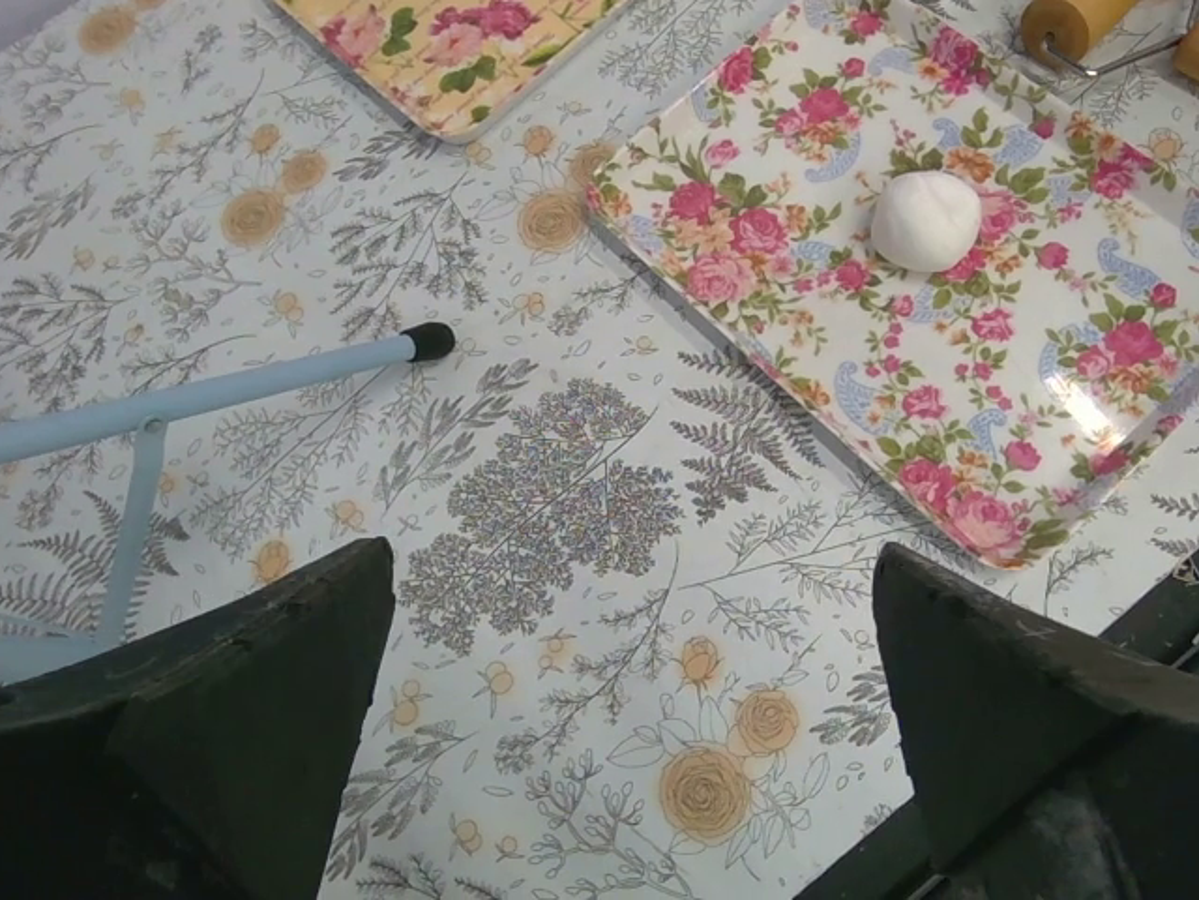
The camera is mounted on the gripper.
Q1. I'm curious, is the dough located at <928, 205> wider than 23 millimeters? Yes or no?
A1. Yes.

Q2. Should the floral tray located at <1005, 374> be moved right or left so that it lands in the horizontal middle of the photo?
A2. Left.

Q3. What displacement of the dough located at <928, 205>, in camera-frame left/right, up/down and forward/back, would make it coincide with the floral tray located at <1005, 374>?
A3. 41 millimeters to the right, 78 millimeters down, 10 millimeters forward.

